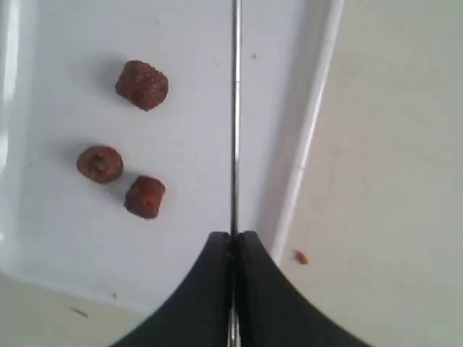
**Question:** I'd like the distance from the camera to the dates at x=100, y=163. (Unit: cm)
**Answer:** 21.2

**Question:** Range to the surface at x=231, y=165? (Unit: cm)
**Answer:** 21.7

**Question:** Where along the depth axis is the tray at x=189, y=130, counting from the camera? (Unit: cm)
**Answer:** 21.8

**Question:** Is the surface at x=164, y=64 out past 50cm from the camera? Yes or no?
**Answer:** no

